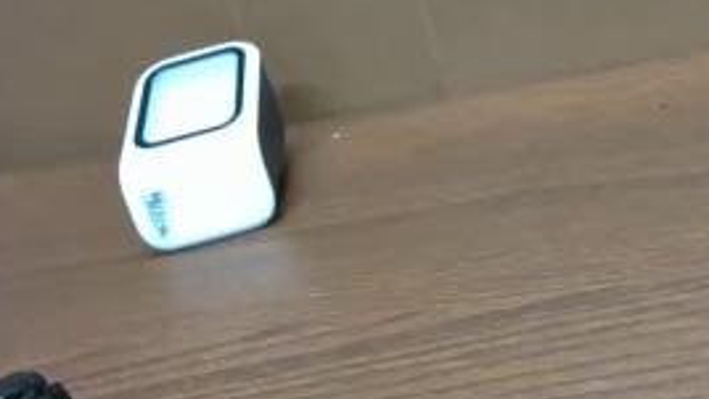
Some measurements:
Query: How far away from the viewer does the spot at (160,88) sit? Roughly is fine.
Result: 602 mm
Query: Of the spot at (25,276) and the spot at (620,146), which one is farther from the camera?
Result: the spot at (25,276)
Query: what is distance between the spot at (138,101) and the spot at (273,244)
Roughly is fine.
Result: 142 mm
